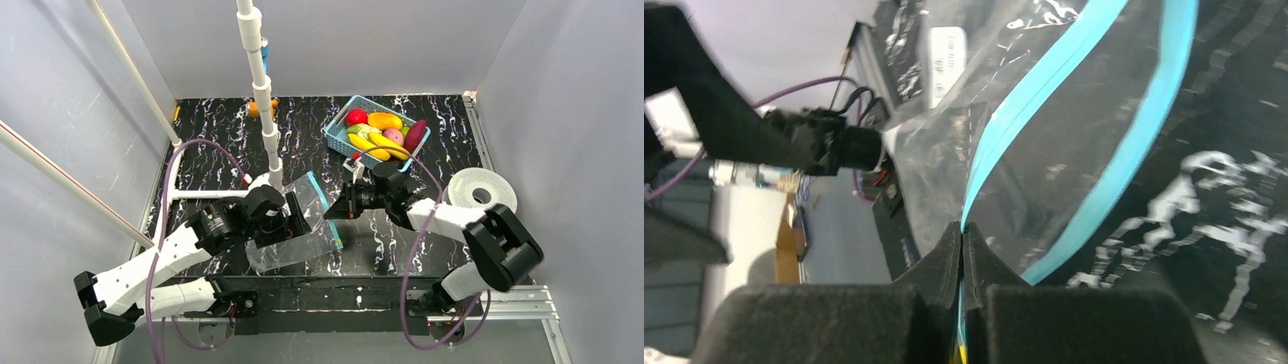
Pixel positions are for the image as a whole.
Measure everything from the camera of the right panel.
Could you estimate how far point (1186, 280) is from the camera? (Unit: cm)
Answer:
It's roughly 17.6 cm from the lens.
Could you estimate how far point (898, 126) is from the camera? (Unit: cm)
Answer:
It's roughly 44.5 cm from the lens.
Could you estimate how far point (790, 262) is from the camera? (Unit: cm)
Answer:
It's roughly 129.5 cm from the lens.
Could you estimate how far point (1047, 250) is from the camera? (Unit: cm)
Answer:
It's roughly 24.9 cm from the lens.
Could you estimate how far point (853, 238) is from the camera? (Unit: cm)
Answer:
It's roughly 56.4 cm from the lens.
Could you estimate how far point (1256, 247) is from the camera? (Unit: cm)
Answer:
It's roughly 15.5 cm from the lens.
